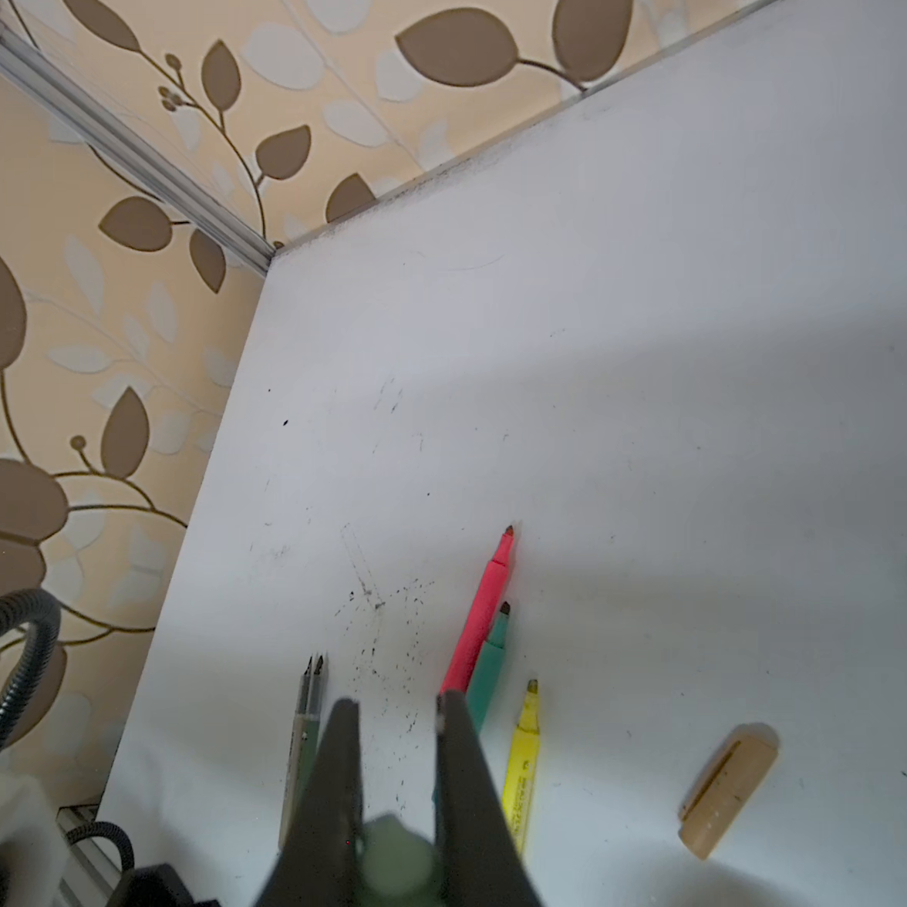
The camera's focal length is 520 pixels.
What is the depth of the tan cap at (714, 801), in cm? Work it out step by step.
True size: about 5.7 cm
Edge pixels: (685, 844), (760, 738)
Size in the image = sqrt((760 - 685)^2 + (844 - 738)^2) = 130 px
Distance = focal length * true size / size in the image = 520 * 5.7 / 130 = 22.8 cm
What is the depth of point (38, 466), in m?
0.594
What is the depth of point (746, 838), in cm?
23.1
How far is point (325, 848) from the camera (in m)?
0.061
